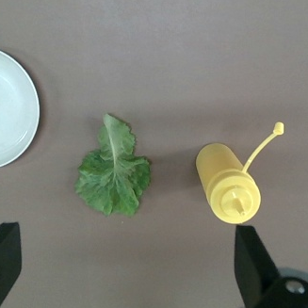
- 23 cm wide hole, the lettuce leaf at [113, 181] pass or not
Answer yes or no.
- Yes.
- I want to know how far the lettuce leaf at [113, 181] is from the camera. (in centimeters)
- Approx. 58.8 cm.
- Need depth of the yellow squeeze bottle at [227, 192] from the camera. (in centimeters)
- Approx. 43.2 cm.
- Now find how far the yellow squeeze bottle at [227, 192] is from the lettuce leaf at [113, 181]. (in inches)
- Approx. 8.7 in.
